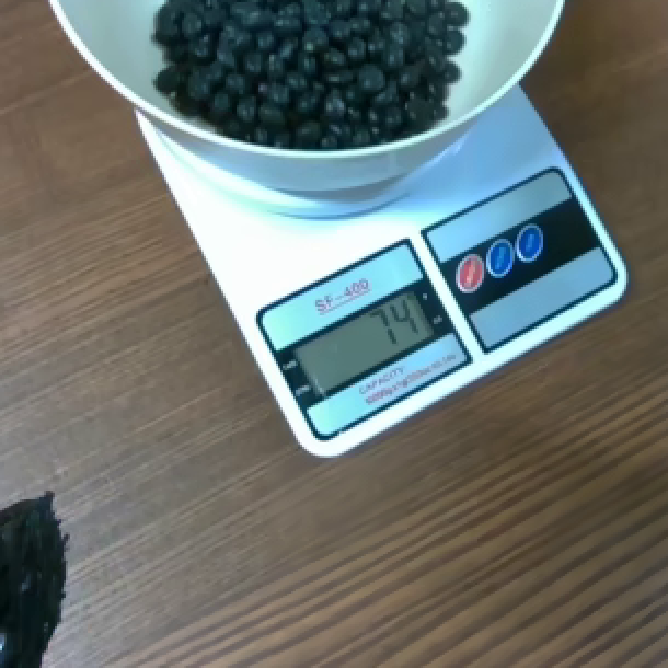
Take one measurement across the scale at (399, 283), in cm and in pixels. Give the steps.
Real size ≈ 15.1 cm
Opposite edges: (223, 294), (548, 131)
Size in the image = √((548 − 223)² + (294 − 131)²) = 364 px
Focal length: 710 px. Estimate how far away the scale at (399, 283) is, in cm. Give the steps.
Distance from the camera = focal length × real size ÷ size in the image = 710 × 15.1 ÷ 364 = 29.5 cm
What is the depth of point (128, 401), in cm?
27.6
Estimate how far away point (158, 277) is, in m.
0.291
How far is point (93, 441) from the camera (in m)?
0.271
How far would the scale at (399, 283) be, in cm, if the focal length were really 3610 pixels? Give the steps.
Distance from the camera = focal length × real size ÷ size in the image = 3610 × 15.1 ÷ 364 = 149.8 cm
